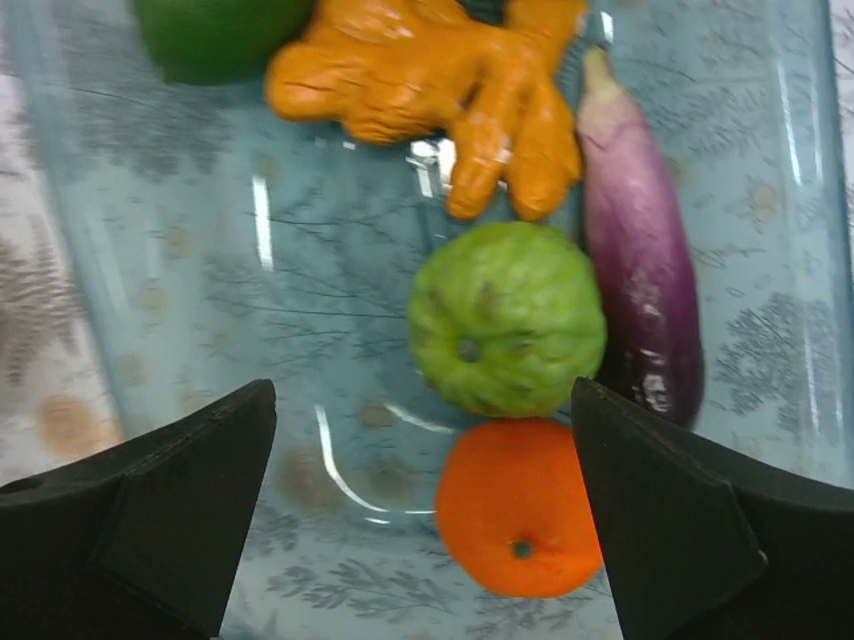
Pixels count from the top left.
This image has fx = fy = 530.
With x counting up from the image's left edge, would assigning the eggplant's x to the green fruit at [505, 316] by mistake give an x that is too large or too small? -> too large
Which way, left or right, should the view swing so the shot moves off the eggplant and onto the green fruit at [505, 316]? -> left
